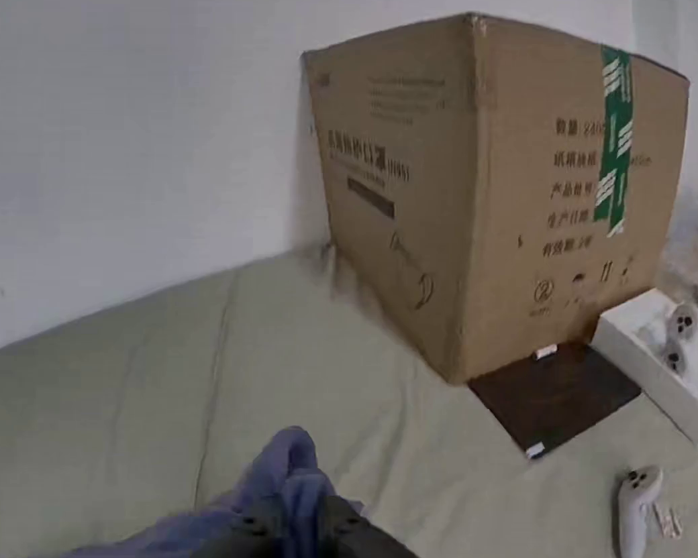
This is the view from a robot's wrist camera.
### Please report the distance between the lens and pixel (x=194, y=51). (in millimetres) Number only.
720

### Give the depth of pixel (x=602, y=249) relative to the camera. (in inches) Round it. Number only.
21

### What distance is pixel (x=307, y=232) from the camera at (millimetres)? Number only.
1031

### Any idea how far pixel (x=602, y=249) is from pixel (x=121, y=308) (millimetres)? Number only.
1040

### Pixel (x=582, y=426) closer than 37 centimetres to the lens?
nope

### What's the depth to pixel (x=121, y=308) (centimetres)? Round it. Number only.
85

